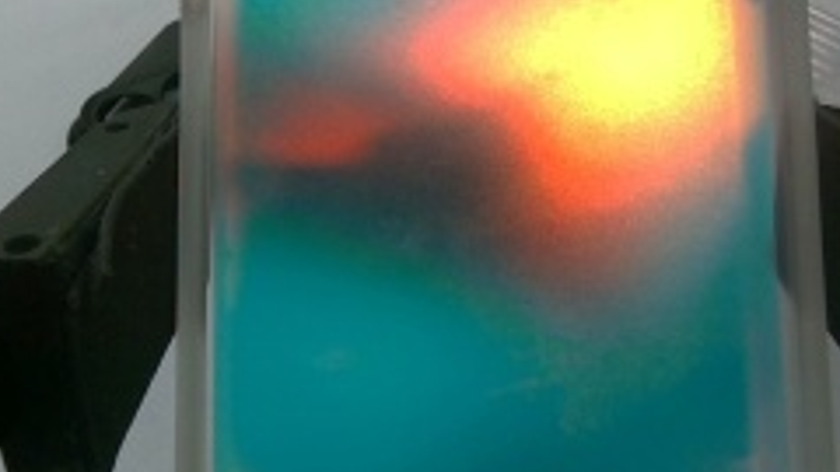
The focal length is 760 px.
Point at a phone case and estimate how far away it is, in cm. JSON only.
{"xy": [498, 215], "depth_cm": 8.1}
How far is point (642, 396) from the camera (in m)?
0.078
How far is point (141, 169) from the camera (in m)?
0.079
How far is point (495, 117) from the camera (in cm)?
8.3
